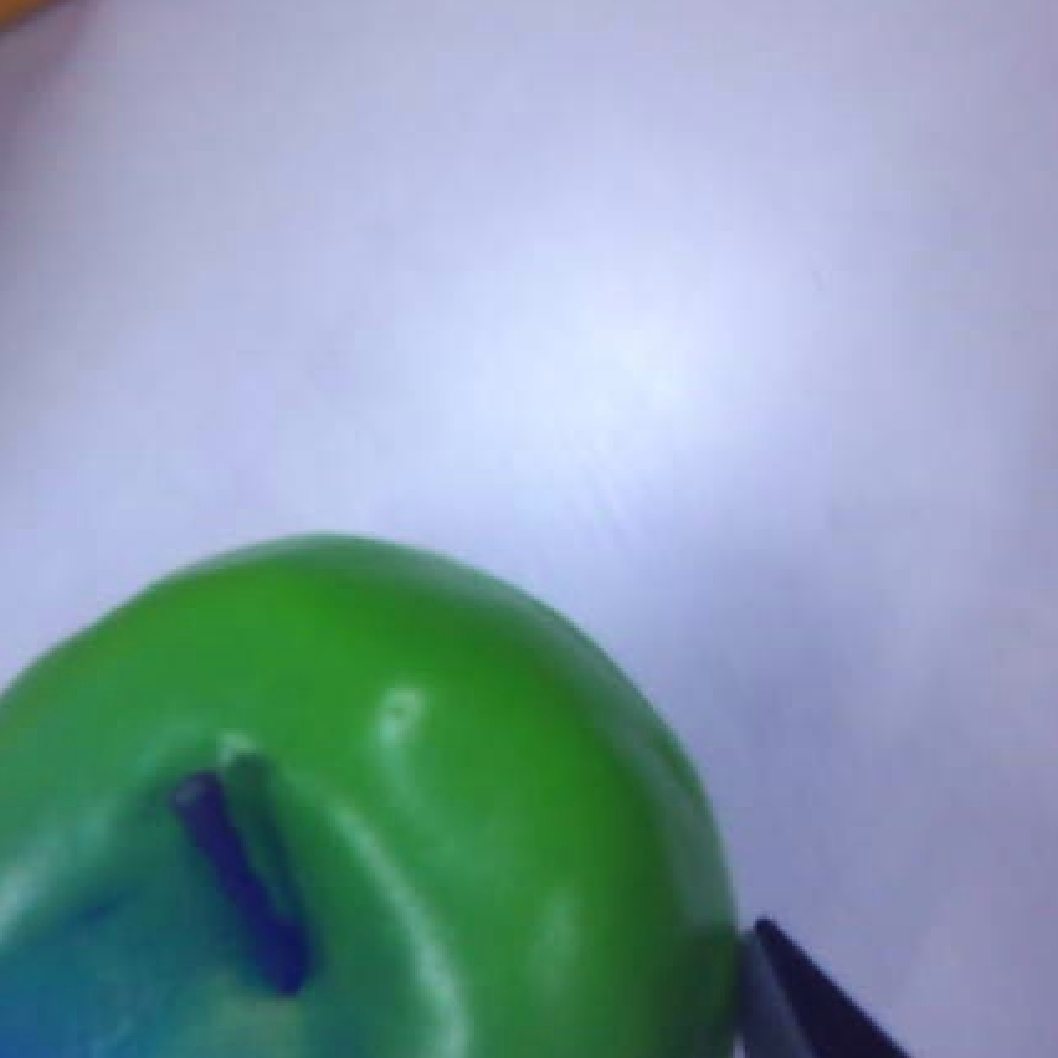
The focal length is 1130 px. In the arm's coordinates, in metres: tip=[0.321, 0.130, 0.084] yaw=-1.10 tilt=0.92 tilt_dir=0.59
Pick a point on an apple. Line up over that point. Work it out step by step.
Apple: at (309, 835)
Going straight down, the gripper lands at: (303, 945)
Offset right in the image ≈ 0.004 m
Offset up in the image ≈ 0.008 m
Image right, in the arm's axes = (cos(yaw), sin(yaw)) = (cos(-1.10), sin(-1.10)) = (0.454, -0.891)
Image up, in the arm's axes = (-sin(yaw), cos(yaw)) = (0.891, 0.454)
Move = offset right × image right + offset up × image up = 0.004 × (0.454, -0.891) + 0.008 × (0.891, 0.454) = (0.009, 0.000) m
Goal = tip + move = (0.321, 0.130) + (0.009, 0.000) = (0.330, 0.130) m
Length of the move = √(0.009² + 0.000²) = 0.009 m
Lined up before the move (within 0.02 m)? 0.009 < 0.02, so yes
